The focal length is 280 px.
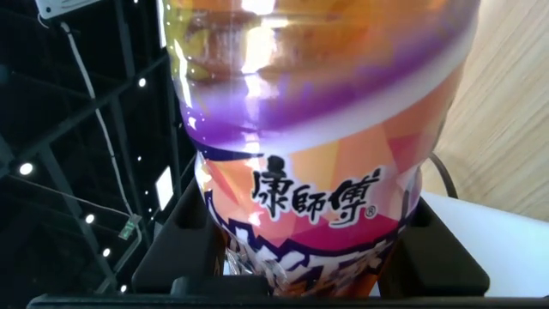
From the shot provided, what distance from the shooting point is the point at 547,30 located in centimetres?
18.6

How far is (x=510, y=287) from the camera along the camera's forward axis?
0.339ft

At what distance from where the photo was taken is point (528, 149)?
17.1 centimetres

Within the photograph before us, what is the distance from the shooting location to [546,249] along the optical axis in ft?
0.376

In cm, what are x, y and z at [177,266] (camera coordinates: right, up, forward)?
(-2.5, -2.9, 7.3)

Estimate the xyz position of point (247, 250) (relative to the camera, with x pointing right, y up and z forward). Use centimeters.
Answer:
(-0.7, -2.5, 7.4)

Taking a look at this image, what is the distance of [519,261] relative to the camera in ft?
0.361

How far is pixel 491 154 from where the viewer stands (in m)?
0.203

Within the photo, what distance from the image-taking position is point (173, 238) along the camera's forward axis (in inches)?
3.15

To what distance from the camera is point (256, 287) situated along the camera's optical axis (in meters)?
0.065

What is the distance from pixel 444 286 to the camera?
66 millimetres
